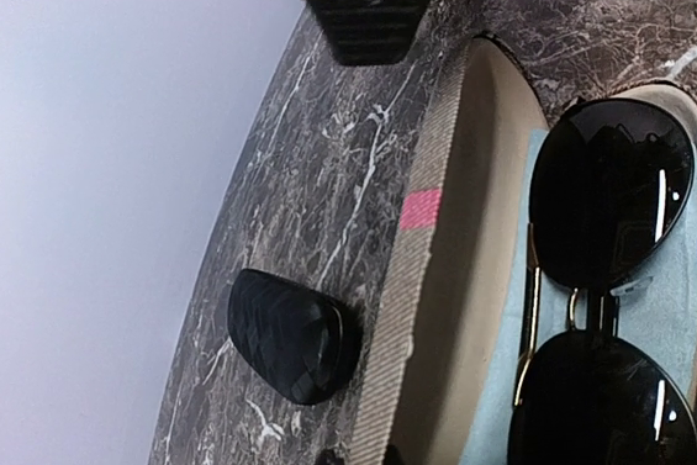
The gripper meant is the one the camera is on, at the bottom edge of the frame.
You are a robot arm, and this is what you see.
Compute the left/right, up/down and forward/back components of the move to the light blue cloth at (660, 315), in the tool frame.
8.1 cm right, 3.2 cm up, 1.3 cm forward.
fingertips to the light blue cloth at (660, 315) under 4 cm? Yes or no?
No.
